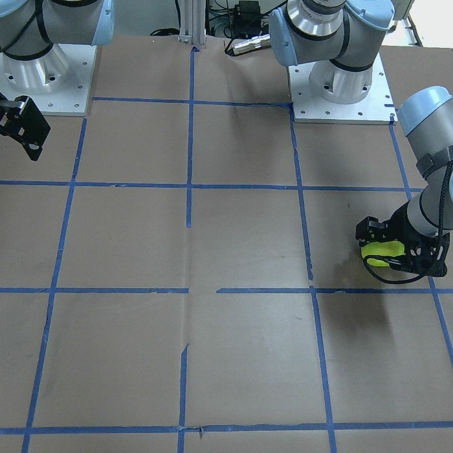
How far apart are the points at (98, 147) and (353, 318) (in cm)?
65.2
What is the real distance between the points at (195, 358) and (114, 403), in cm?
15.2
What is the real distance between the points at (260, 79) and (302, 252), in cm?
48.6
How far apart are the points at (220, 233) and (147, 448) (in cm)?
40.7
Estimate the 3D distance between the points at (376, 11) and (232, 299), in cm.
64.9
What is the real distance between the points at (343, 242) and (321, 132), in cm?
29.2
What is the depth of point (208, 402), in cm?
75.2
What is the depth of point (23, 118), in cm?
50.5
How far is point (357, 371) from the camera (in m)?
0.795
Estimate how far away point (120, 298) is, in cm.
83.7
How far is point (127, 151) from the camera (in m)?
1.007
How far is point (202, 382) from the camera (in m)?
0.769
